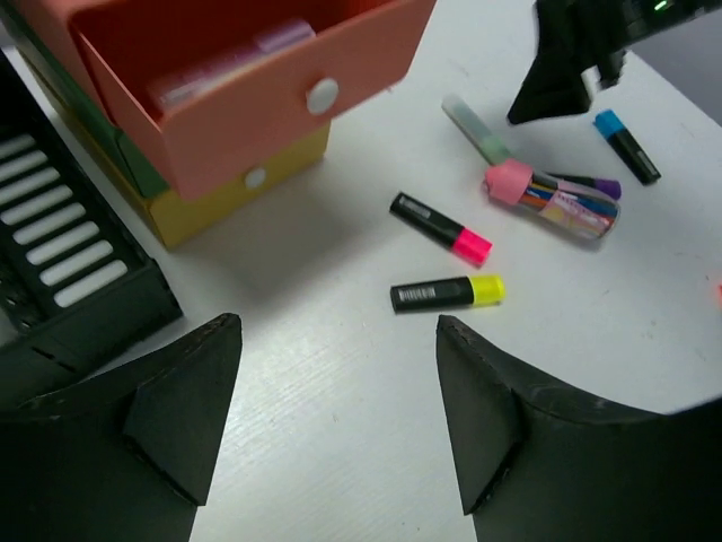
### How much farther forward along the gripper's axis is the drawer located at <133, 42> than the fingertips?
15.8cm

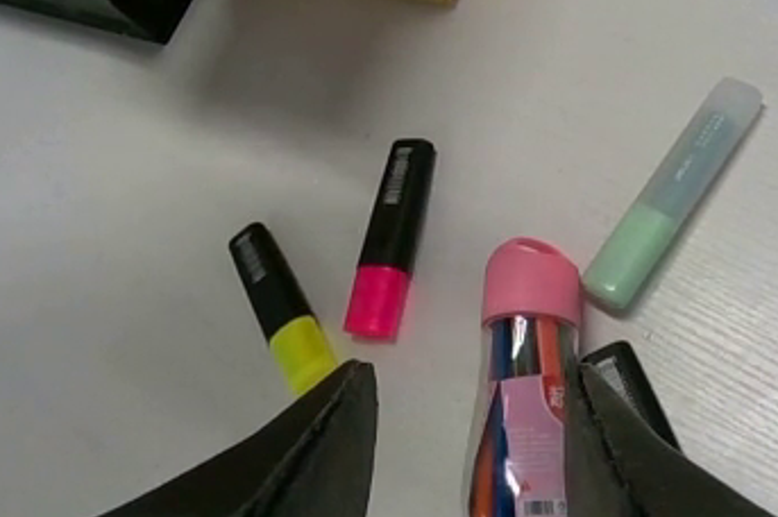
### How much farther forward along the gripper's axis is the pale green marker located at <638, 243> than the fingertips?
17.6cm

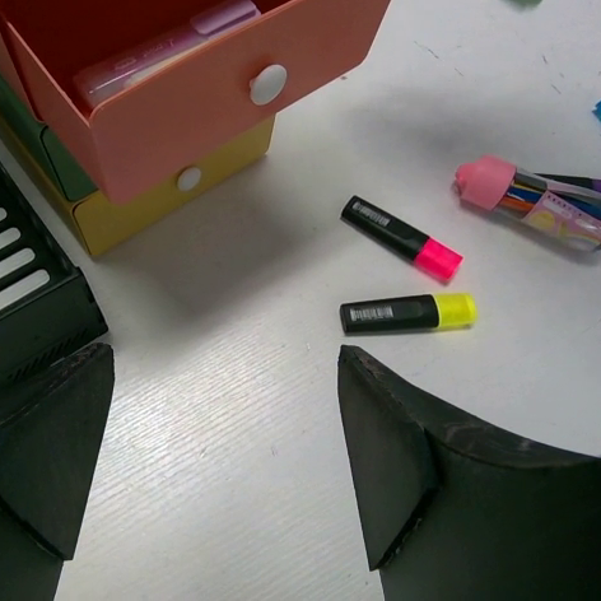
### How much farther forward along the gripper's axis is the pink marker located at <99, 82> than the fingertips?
17.2cm

